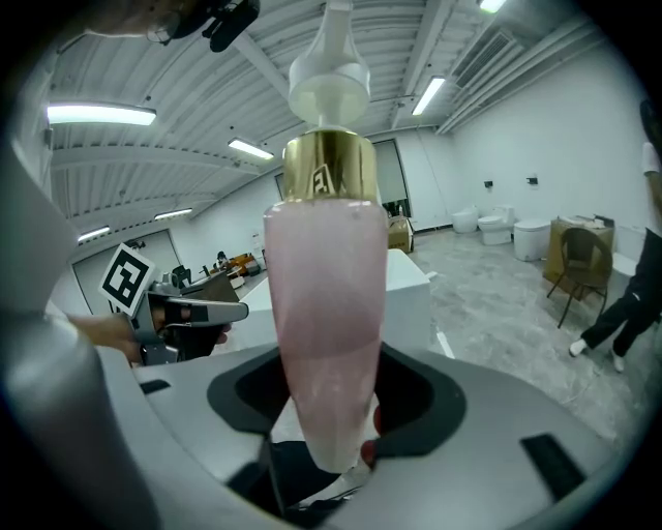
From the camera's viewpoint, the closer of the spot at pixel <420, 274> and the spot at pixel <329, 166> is the spot at pixel <329, 166>.
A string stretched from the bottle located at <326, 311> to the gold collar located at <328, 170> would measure 60 mm.
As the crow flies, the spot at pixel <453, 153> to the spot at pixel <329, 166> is 5100 mm.
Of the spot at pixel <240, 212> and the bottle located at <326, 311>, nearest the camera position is the bottle located at <326, 311>.
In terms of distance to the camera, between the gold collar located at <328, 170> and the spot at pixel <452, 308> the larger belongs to the spot at pixel <452, 308>.
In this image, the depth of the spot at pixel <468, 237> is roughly 2666 mm.
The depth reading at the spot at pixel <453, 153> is 2962 mm.
